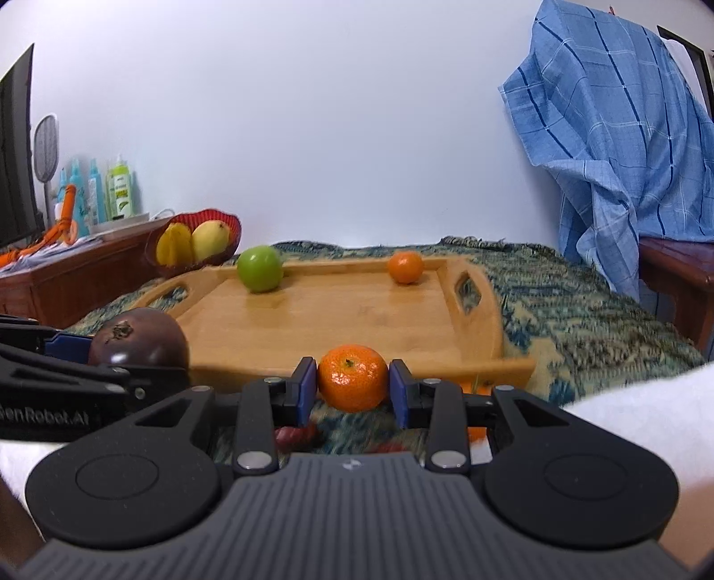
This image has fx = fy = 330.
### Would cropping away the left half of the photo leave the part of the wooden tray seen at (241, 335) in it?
no

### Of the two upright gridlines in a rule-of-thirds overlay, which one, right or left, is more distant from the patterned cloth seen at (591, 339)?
left

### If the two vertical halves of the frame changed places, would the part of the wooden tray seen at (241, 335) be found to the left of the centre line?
no

